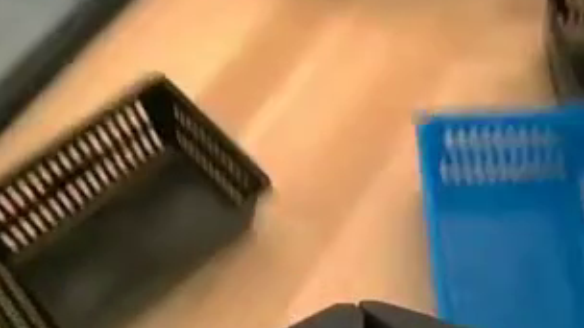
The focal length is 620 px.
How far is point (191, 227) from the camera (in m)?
0.408
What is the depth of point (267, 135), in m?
0.442
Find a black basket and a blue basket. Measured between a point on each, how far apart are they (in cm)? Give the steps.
Black basket: at (116, 211), depth ≈ 41.6 cm
Blue basket: at (554, 281), depth ≈ 37.9 cm
Offset in the image plane ≈ 28.1 cm
Depth offset = 41.6 - 37.9 = 3.7 cm
Straight-line distance = √(offset in the image plane² + depth offset²) = √(28.1² + 3.7²) = 28.3 cm
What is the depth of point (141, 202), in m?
0.419
